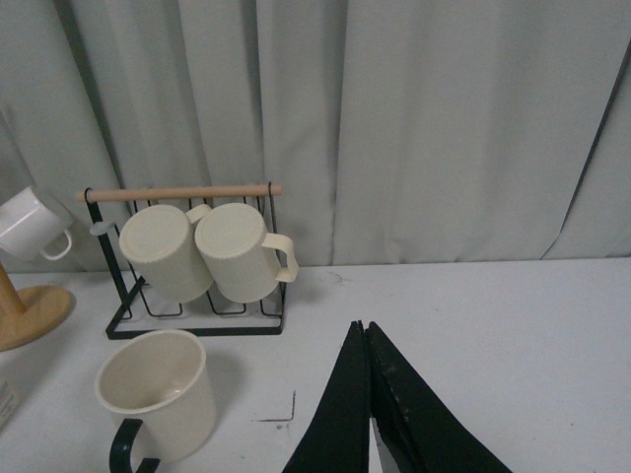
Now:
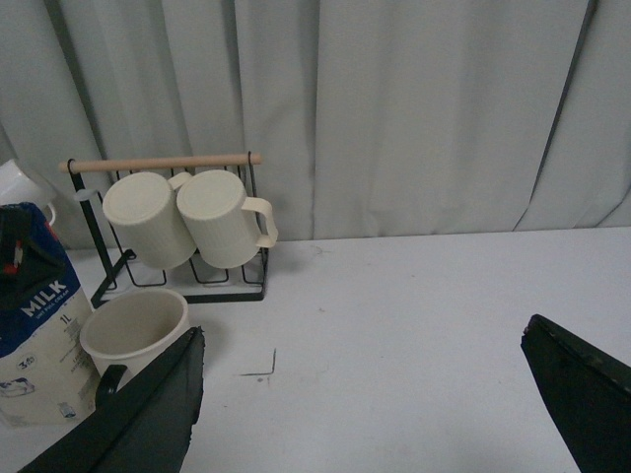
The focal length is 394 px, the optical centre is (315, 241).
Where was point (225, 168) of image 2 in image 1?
[244, 199]
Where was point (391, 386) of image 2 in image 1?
hidden
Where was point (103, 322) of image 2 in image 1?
[117, 370]
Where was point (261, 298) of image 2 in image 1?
[280, 331]
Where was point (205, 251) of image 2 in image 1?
[223, 286]
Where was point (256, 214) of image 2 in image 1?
[277, 251]
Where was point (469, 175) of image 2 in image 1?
[498, 204]
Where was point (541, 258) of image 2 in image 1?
[573, 291]
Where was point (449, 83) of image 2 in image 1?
[480, 111]
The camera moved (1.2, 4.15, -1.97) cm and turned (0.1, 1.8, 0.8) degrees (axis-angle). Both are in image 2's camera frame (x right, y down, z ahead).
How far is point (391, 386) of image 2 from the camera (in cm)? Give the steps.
In image 1: hidden, so can't triangulate
Depth ~ 39.3 cm
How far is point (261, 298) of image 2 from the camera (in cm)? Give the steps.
In image 1: (280, 331)
Lens distortion: small
Corrected for the turn = (280, 331) rotated by (-0.1, -1.8, -0.8) degrees = (269, 333)
Parallax in y = 333 - 298 = 35 px
Pixels from centre = 333 - 241 = 92 px
Depth = (focal length * move down - pixels from centre * move ahead) / parallax = (394 * 4.15 - 92 * (-1.97)) / 35 = (1635.1 - (-181.24)) / 35 = 1816.34 / 35 = 51.9 cm
